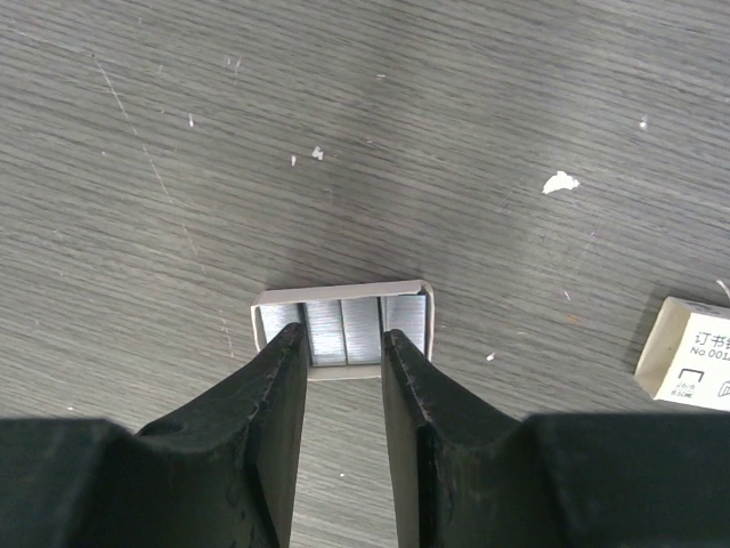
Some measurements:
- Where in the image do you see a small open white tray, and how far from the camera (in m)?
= (341,299), 0.160 metres
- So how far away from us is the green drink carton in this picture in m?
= Not in view.
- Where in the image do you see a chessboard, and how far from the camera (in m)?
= Not in view.
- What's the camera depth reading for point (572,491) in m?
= 0.032
